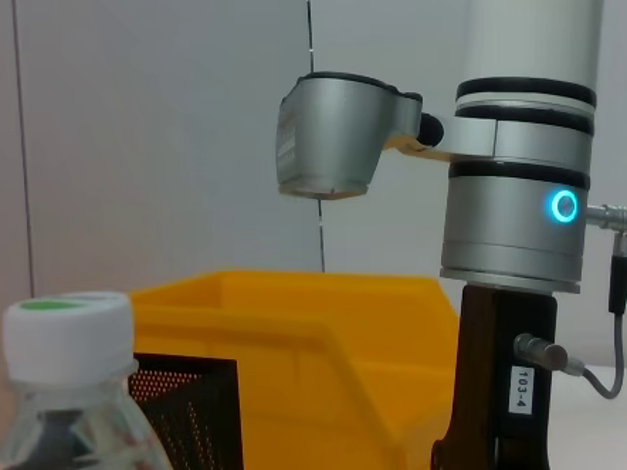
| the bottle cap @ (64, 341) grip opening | 0.030 m. |
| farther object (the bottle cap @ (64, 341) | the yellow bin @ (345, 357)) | The yellow bin. |
